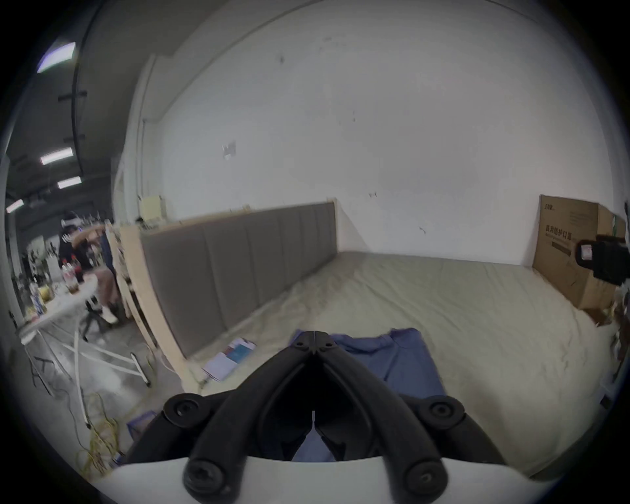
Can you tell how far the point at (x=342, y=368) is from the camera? Roughly 6.9cm.
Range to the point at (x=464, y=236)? That's 93.4cm.
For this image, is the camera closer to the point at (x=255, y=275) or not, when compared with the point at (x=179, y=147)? Yes
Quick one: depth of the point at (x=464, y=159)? I'd say 80.1cm.
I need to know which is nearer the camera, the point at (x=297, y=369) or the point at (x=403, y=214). The point at (x=297, y=369), by the look of it.
